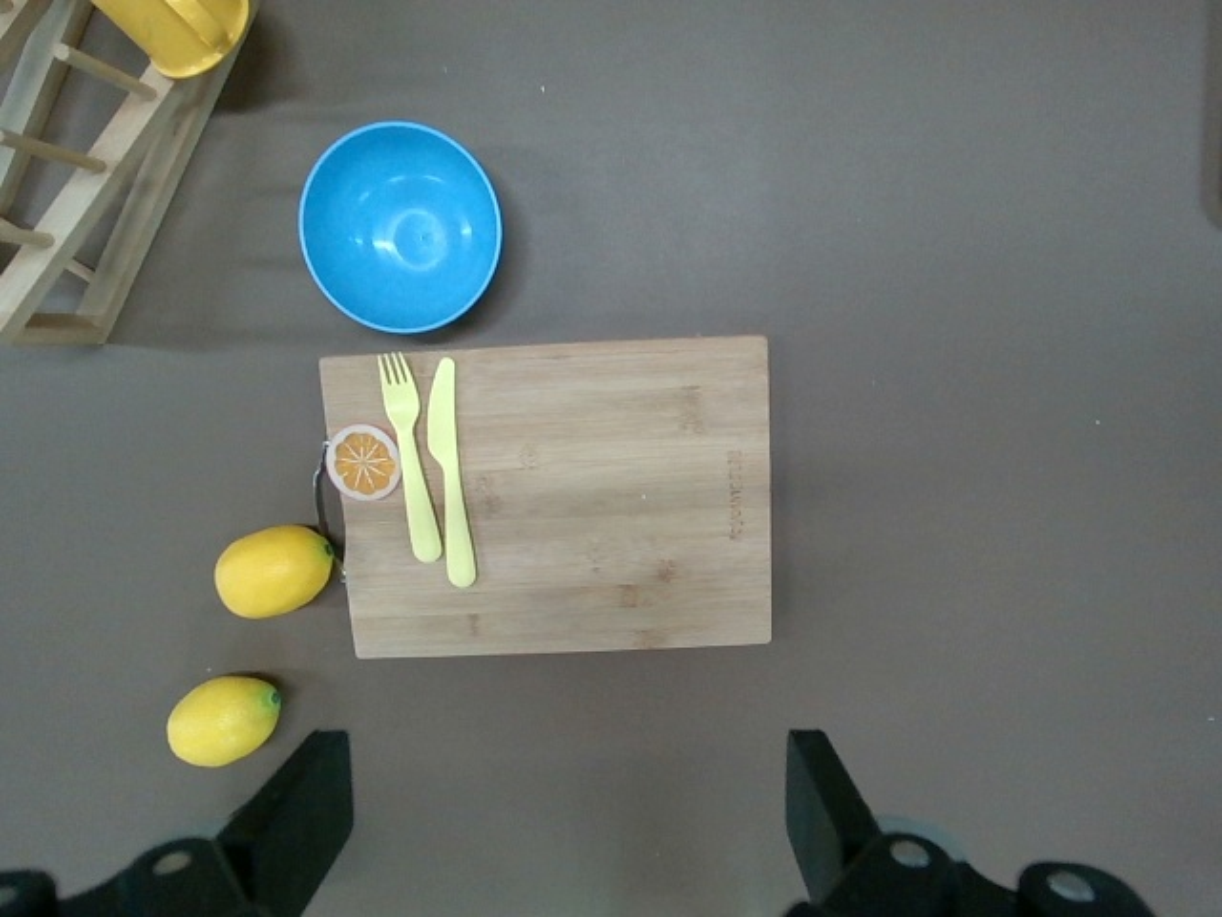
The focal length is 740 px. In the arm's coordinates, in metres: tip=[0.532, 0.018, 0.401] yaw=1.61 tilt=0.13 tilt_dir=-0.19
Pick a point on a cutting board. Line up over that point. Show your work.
Cutting board: at (617, 457)
Where the gripper would land: (619, 436)
Gap right in the image ≈ -0.002 m
Gap up in the image ≈ -0.016 m
Image right, in the arm's axes = (cos(yaw), sin(yaw)) = (cos(1.61), sin(1.61)) = (-0.039, 0.999)
Image up, in the arm's axes = (-sin(yaw), cos(yaw)) = (-0.999, -0.039)
Move = gap right · image right + gap up · image up = -0.002 · (-0.039, 0.999) + (-0.016) · (-0.999, -0.039) = (0.016, -0.001) m
New position = tip + move = (0.532, 0.018) + (0.016, -0.001) = (0.548, 0.017) m
Distance to move = √(0.016² + (-0.001)²) = 0.016 m
Lined up before the move (within 0.02 m)? 0.016 < 0.02, so yes
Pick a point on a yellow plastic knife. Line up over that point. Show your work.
Yellow plastic knife: at (443, 421)
Where the gripper would land: (619, 436)
Gap right in the image ≈ -0.130 m
Gap up in the image ≈ 0.013 m
Image right, in the arm's axes = (cos(yaw), sin(yaw)) = (cos(1.61), sin(1.61)) = (-0.039, 0.999)
Image up, in the arm's axes = (-sin(yaw), cos(yaw)) = (-0.999, -0.039)
Move = gap right · image right + gap up · image up = -0.130 · (-0.039, 0.999) + 0.013 · (-0.999, -0.039) = (-0.008, -0.130) m
New position = tip + move = (0.532, 0.018) + (-0.008, -0.130) = (0.524, -0.112) m
Distance to move = √((-0.008)² + (-0.130)²) = 0.130 m
Lined up before the move (within 0.02 m)? 0.130 ≥ 0.02, so no
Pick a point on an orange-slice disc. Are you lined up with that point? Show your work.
Orange-slice disc: at (363, 457)
Where the gripper would land: (619, 436)
Gap right in the image ≈ -0.192 m
Gap up in the image ≈ -0.013 m
Image right, in the arm's axes = (cos(yaw), sin(yaw)) = (cos(1.61), sin(1.61)) = (-0.039, 0.999)
Image up, in the arm's axes = (-sin(yaw), cos(yaw)) = (-0.999, -0.039)
Move = gap right · image right + gap up · image up = -0.192 · (-0.039, 0.999) + (-0.013) · (-0.999, -0.039) = (0.020, -0.191) m
New position = tip + move = (0.532, 0.018) + (0.020, -0.191) = (0.552, -0.173) m
Distance to move = √(0.020² + (-0.191)²) = 0.192 m
Lined up (within 0.02 m)? 0.192 ≥ 0.02, so no
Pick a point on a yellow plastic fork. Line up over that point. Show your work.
Yellow plastic fork: at (401, 396)
Where the gripper would land: (619, 436)
Gap right in the image ≈ -0.159 m
Gap up in the image ≈ 0.032 m
Image right, in the arm's axes = (cos(yaw), sin(yaw)) = (cos(1.61), sin(1.61)) = (-0.039, 0.999)
Image up, in the arm's axes = (-sin(yaw), cos(yaw)) = (-0.999, -0.039)
Move = gap right · image right + gap up · image up = -0.159 · (-0.039, 0.999) + 0.032 · (-0.999, -0.039) = (-0.026, -0.160) m
New position = tip + move = (0.532, 0.018) + (-0.026, -0.160) = (0.506, -0.142) m
Distance to move = √((-0.026)² + (-0.160)²) = 0.162 m
Lined up before the move (within 0.02 m)? 0.162 ≥ 0.02, so no
